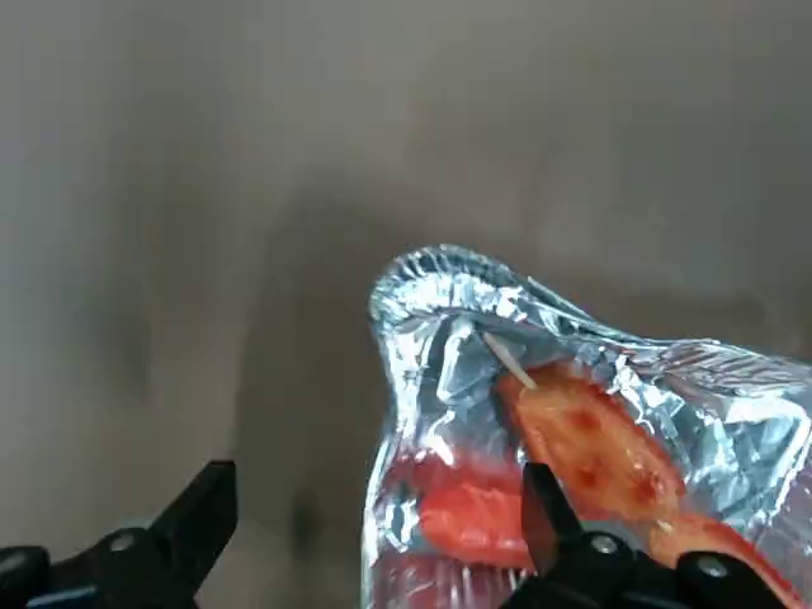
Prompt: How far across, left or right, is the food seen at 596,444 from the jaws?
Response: My estimate is 0.065 meters right.

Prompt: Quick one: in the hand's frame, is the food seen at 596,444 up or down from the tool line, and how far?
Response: You need 0.011 meters up.

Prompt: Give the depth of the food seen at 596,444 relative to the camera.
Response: The camera is 0.148 meters from the food seen at 596,444.

